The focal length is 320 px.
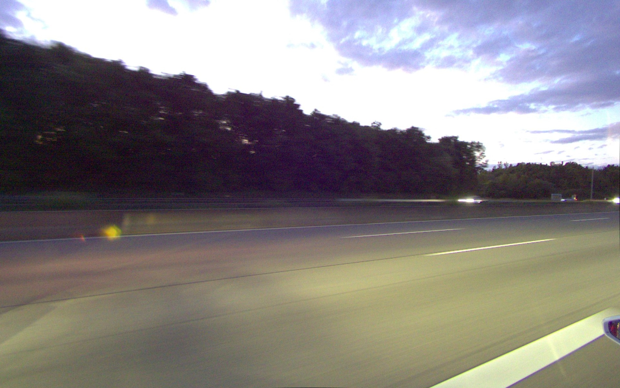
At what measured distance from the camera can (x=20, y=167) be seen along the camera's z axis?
2894 centimetres

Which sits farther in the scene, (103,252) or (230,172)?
(230,172)

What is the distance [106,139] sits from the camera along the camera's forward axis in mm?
31201

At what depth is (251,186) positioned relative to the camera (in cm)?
4067

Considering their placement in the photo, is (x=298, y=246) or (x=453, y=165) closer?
(x=298, y=246)

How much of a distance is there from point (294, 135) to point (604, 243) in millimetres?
34609

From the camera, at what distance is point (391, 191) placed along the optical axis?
178 feet

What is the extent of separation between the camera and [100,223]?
434 inches

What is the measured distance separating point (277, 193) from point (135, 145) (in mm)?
17067

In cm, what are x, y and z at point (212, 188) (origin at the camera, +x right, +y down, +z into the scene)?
(-1183, -96, 3754)

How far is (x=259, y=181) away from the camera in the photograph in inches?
1599

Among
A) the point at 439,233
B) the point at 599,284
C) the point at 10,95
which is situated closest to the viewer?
the point at 599,284

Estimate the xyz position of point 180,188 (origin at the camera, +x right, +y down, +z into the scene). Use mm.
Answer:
(-14860, -809, 35852)

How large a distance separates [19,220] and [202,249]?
649 centimetres

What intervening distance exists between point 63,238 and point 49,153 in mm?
27262

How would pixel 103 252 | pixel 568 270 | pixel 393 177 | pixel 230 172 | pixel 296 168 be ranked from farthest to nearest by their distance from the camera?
pixel 393 177
pixel 296 168
pixel 230 172
pixel 103 252
pixel 568 270

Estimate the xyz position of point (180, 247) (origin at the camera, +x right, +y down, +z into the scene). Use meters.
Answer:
(-3.55, 1.33, 8.57)

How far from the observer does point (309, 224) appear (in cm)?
1502

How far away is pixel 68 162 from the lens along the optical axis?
99.5 feet

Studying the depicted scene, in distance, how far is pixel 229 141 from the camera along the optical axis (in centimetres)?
3960

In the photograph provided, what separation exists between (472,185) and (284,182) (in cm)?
5339

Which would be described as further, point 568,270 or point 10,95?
point 10,95

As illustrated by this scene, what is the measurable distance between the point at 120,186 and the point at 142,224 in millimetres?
25688
